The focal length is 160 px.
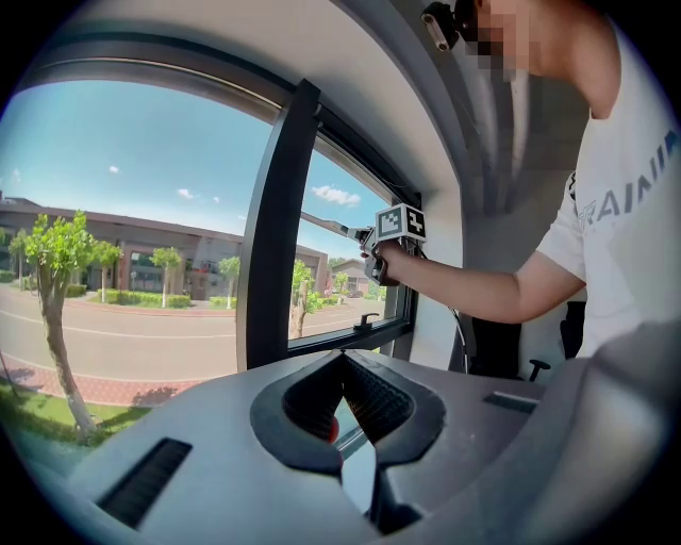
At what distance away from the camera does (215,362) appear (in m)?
0.349

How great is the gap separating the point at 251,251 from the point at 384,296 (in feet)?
2.568

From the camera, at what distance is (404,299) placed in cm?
98.4

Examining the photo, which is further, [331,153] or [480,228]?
[480,228]

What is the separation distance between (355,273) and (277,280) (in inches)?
17.13

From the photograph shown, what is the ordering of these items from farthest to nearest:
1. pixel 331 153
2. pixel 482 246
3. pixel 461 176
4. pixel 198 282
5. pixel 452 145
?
pixel 482 246
pixel 461 176
pixel 452 145
pixel 331 153
pixel 198 282

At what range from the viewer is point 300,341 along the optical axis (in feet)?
1.643

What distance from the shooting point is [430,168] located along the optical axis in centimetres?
73.4

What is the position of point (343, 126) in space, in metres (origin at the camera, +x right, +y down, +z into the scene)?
(0.012, -0.526, 0.472)

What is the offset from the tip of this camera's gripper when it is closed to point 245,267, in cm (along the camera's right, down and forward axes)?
(-21.8, -6.0, 21.9)

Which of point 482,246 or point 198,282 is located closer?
point 198,282

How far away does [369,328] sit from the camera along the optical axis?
0.727 meters

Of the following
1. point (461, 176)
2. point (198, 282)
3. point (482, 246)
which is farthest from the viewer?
point (482, 246)

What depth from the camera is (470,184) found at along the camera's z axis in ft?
3.480

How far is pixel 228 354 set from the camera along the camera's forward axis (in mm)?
374

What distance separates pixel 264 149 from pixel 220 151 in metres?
0.128

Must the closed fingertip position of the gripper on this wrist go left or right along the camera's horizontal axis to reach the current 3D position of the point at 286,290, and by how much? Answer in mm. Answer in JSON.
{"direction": "left", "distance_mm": 137}

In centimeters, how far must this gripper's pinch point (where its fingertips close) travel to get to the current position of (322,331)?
53.8

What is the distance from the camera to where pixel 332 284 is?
636 millimetres

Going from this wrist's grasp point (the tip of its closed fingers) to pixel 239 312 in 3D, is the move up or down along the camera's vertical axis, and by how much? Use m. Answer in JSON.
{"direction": "down", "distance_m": 0.045}

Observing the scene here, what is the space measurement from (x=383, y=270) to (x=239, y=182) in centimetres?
44.1

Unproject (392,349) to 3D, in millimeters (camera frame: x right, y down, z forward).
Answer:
(362, 550, 1026)

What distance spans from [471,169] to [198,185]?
156.9cm

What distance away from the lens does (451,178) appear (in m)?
0.763

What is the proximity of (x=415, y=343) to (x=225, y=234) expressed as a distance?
113.9 cm

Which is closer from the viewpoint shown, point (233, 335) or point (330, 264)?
point (233, 335)

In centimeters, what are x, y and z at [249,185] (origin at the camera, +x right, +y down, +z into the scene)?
(-25.2, -23.7, 38.7)
